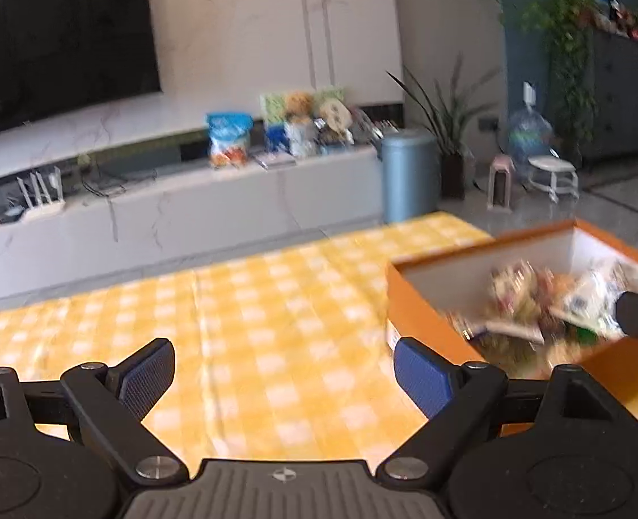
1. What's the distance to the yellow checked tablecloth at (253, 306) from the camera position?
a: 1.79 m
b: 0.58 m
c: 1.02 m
b
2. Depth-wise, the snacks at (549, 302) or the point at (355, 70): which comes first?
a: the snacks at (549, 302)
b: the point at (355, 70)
a
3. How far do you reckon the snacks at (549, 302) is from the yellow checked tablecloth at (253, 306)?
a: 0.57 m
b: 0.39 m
b
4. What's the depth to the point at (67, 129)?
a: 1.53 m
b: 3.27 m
a
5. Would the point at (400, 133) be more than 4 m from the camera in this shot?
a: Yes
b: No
b
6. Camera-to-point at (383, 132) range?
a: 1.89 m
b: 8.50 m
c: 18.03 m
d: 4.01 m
a
